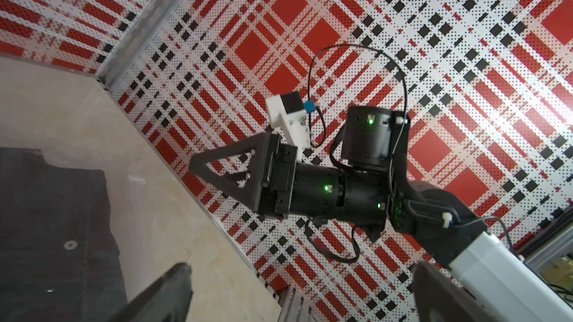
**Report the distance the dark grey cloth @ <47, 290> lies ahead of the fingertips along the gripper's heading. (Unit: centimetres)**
8.8 cm

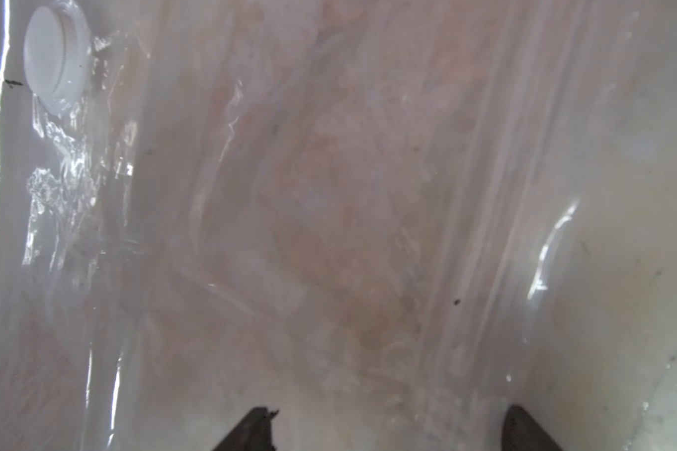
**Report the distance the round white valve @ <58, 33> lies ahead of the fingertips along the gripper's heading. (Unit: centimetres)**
14.8 cm

